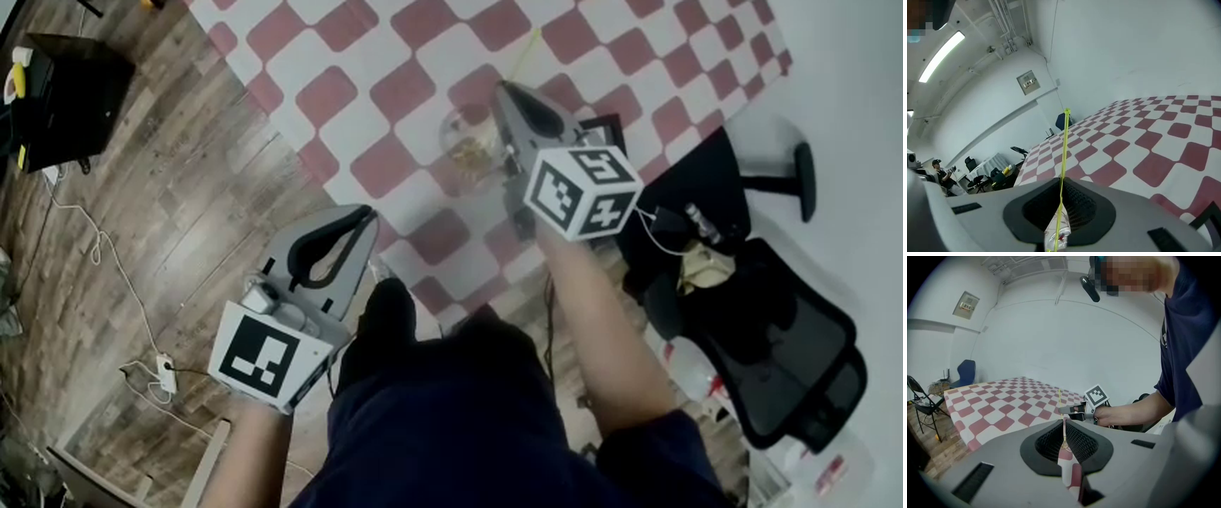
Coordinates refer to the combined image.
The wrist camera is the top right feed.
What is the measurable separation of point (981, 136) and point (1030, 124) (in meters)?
1.688

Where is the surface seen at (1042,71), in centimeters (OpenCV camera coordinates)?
(-57.3, -149.1, 227.5)

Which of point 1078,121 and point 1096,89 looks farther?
point 1078,121

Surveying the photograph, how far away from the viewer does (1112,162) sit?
0.749ft

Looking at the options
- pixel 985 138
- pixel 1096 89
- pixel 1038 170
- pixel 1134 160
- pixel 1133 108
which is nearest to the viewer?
pixel 1134 160

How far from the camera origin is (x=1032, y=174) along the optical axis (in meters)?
0.362

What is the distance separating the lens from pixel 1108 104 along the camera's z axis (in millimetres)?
1062

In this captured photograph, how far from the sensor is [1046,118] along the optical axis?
8.303ft

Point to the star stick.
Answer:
[1064, 148]

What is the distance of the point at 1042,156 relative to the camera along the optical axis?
497 millimetres

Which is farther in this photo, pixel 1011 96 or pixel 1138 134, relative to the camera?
pixel 1011 96

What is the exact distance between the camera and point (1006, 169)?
1.239m

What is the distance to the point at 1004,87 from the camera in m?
2.123

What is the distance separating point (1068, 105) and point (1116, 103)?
1.793m

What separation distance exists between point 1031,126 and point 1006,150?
1.119 m

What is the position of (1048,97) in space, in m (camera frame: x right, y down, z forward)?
(-0.418, -0.783, 2.441)

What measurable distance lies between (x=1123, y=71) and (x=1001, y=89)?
272.0 centimetres

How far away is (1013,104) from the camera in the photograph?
2245mm
